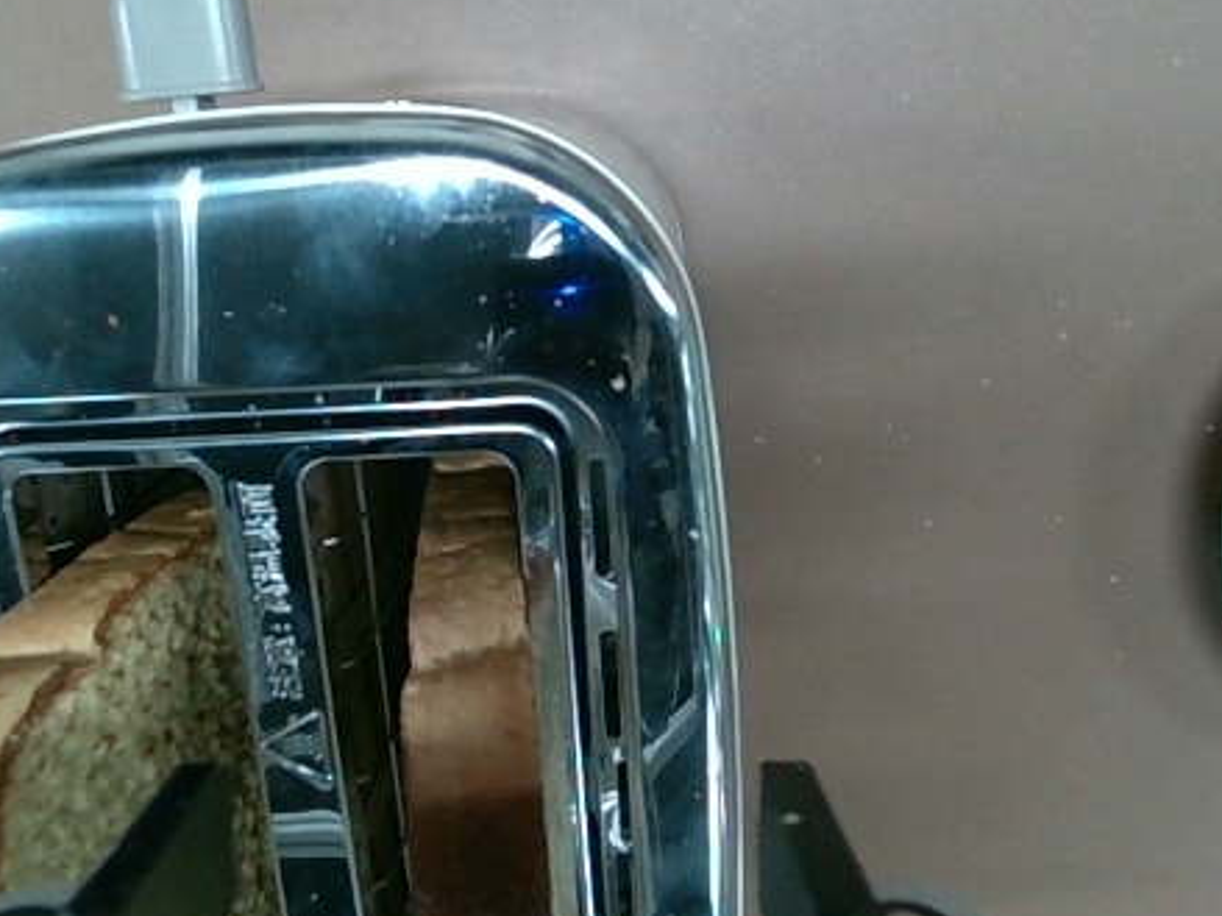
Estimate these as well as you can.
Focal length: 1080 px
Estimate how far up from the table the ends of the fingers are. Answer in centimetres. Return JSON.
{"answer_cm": 20.6}

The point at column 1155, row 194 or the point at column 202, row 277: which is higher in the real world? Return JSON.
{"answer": "point at column 202, row 277"}

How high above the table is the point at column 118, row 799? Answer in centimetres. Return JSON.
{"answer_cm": 19.4}

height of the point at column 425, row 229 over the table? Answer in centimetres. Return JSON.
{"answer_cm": 18.3}

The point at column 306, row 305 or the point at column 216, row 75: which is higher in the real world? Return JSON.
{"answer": "point at column 306, row 305"}

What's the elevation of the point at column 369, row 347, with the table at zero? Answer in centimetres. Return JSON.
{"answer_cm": 18.4}

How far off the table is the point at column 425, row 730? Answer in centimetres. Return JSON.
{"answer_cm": 21.1}

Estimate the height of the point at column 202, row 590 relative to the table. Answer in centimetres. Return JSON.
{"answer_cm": 16.1}

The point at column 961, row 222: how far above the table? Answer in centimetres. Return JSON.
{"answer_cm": 0.0}

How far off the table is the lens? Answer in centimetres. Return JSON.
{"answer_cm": 34.8}

